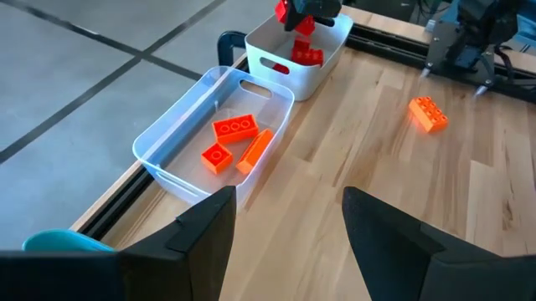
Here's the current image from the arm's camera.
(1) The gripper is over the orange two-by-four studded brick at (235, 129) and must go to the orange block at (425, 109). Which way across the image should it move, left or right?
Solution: right
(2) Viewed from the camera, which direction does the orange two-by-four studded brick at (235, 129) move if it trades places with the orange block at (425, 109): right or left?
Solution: right
